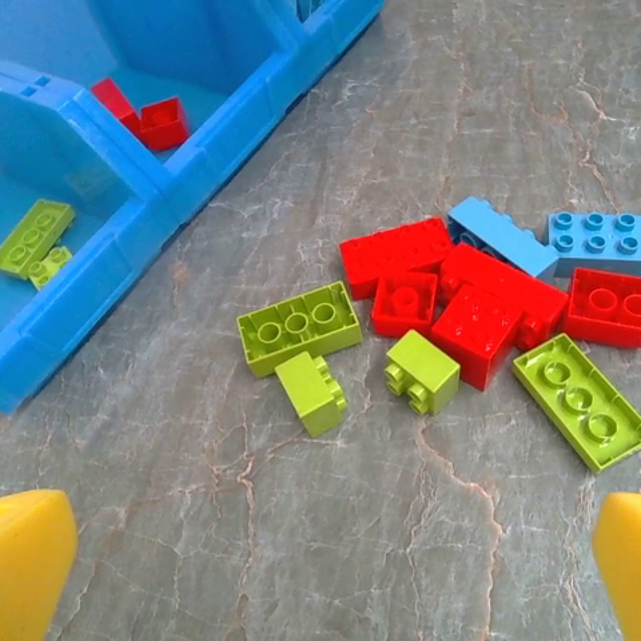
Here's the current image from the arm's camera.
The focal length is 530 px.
[request] Is it wrong to say that the yellow-green plastic brick at (313,390) sits left of the green brick at (604,428) from the camera's point of view?
[reply] No
[request] Would moving the gripper rightward in the image take it from the yellow-green plastic brick at (313,390) toward the green brick at (604,428)?
[reply] Yes
[request] Which of the green brick at (604,428) or the green lego at (315,323) would a wiper moving downward from the image's top border reach sooner?
[reply] The green lego
